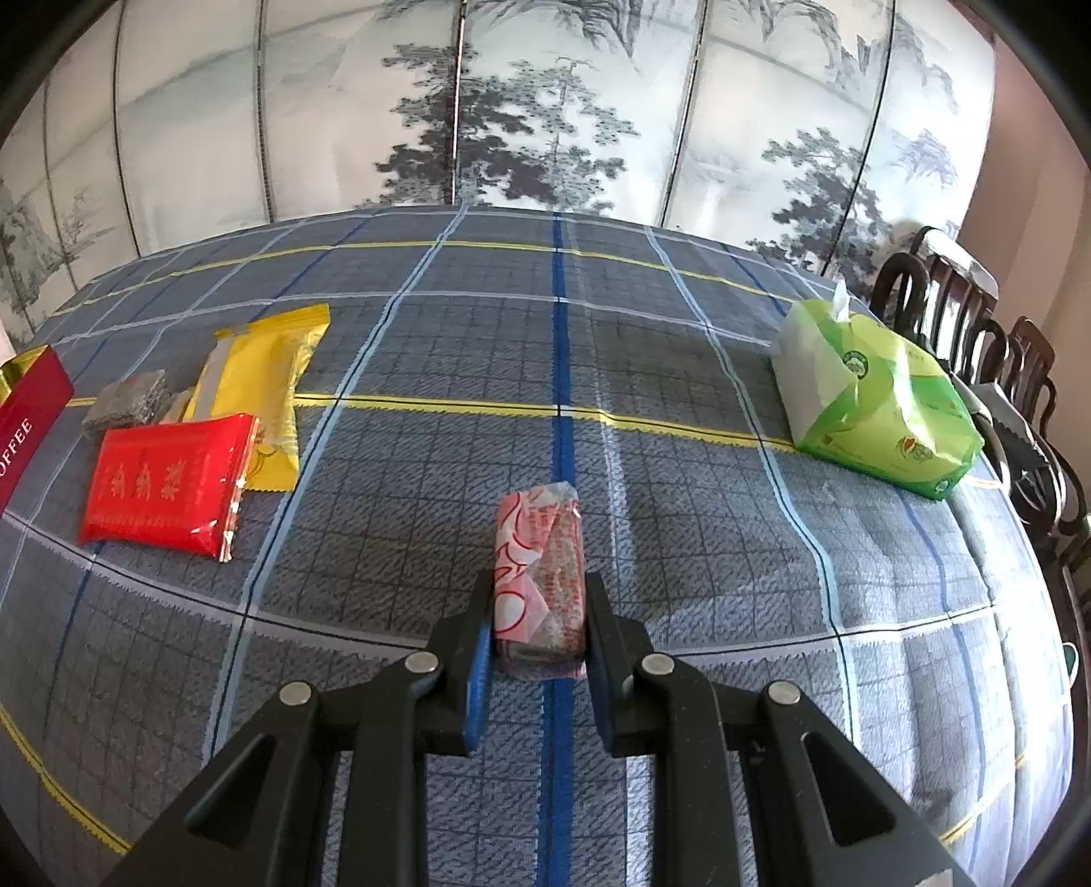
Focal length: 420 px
- the pink-wrapped snack bar width: 2.2 cm
- the yellow pack @ (256, 364) ↔ the pink-wrapped snack bar @ (539, 534) distance: 15.5 cm
- camera-to-yellow pack @ (256, 364) distance: 15.8 cm
